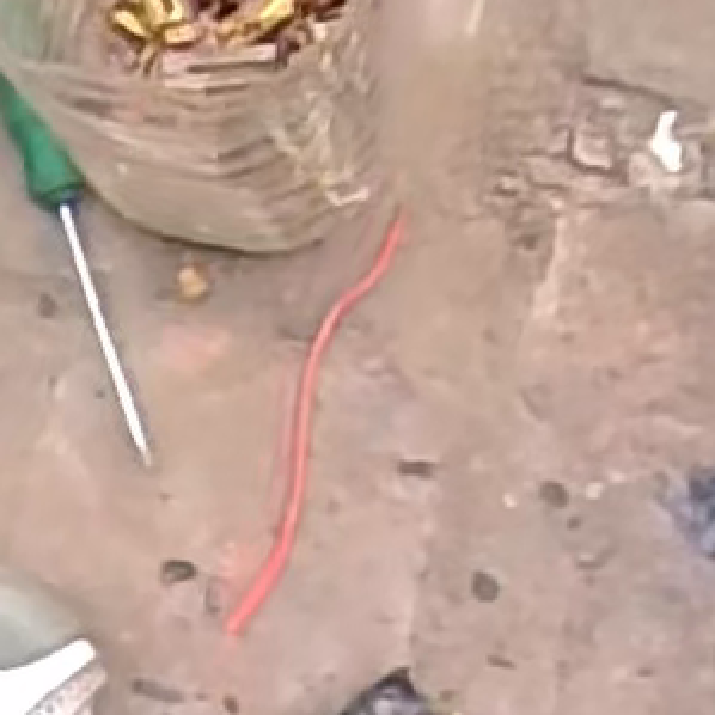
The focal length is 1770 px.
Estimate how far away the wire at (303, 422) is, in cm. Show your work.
Edge pixels: (387, 228), (244, 629)
Physical span ≈ 12.2 cm
Span in pixels = sqrt((387 - 244)^2 + (629 - 228)^2) = 426 px
Depth = focal length * physical span / span in pixels = 1770 * 12.2 / 426 = 50.7 cm
